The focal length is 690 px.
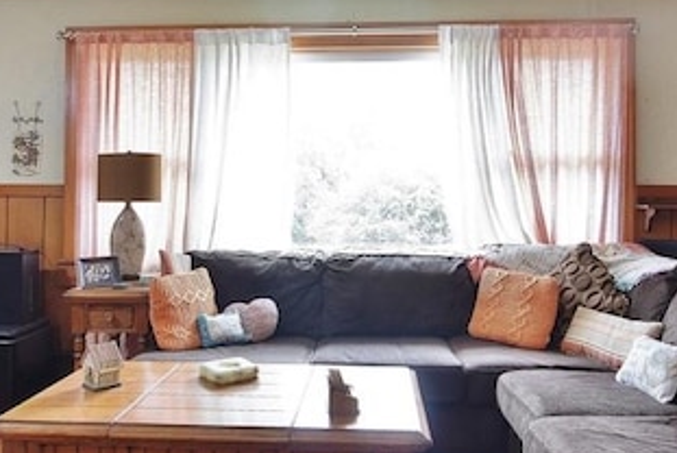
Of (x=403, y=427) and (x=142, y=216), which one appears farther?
(x=142, y=216)

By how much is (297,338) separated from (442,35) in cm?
186

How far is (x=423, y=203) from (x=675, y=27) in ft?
5.68

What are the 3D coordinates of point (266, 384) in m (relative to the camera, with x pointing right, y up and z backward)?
(-0.24, -0.52, -2.32)

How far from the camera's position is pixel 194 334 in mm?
3199

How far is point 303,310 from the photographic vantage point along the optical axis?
11.6 feet

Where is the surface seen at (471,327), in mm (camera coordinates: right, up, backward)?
(638, -482, -3409)

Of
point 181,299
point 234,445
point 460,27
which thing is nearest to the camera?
point 234,445

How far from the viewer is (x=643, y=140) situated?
156 inches

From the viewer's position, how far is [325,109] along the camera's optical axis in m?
4.06

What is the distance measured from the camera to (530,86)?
3827mm

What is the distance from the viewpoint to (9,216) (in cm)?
405

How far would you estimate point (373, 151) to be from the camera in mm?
4056

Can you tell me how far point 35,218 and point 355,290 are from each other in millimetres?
2002

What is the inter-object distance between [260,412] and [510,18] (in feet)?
9.33

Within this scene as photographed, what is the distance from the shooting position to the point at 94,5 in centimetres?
398

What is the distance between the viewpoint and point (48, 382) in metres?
3.97

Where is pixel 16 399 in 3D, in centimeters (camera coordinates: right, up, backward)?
(-170, -90, -363)

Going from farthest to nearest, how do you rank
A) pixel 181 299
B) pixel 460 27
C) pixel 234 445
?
pixel 460 27 → pixel 181 299 → pixel 234 445

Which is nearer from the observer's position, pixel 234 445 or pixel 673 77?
pixel 234 445

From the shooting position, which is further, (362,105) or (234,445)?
(362,105)

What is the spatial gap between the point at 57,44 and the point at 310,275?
81.9 inches

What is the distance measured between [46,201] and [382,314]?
212 cm
